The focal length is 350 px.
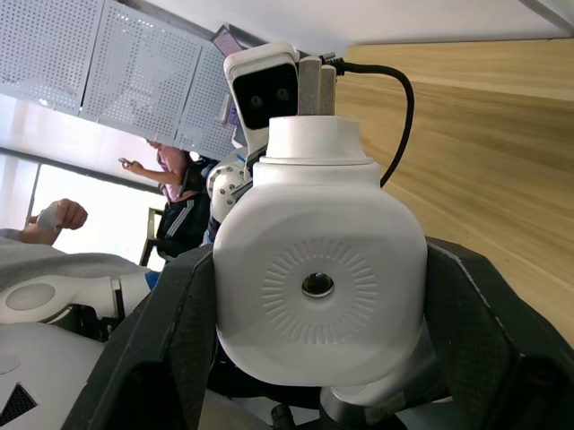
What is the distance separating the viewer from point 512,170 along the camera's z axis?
1.080 ft

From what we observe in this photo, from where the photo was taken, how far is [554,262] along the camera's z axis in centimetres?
27.9

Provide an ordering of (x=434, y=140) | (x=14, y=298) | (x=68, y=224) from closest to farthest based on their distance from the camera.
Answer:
(x=14, y=298) → (x=434, y=140) → (x=68, y=224)

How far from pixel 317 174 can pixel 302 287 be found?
3.0cm

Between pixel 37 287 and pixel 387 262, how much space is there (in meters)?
0.38

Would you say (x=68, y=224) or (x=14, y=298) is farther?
(x=68, y=224)

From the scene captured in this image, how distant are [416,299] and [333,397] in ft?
1.32

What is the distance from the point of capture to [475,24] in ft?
1.28

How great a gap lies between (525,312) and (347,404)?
42.3 cm

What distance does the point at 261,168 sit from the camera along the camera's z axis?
95 mm

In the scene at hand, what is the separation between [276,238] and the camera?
0.09 m

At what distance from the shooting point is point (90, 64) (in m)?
1.31

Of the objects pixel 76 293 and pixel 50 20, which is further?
pixel 50 20

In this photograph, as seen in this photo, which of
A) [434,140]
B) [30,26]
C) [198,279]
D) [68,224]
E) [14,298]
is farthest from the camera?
[30,26]

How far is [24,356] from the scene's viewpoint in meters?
0.27

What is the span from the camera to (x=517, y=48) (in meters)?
0.35

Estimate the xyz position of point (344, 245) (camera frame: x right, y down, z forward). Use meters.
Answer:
(0.014, 0.008, 0.087)

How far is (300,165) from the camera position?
0.294 feet

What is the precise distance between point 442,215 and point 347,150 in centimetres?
33.8

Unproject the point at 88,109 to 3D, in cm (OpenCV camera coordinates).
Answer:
(-79.4, -40.9, 137.6)

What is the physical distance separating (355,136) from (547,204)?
0.28 m

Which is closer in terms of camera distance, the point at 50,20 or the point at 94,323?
the point at 94,323

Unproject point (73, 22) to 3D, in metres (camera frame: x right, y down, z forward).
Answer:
(-0.757, -0.672, 1.220)
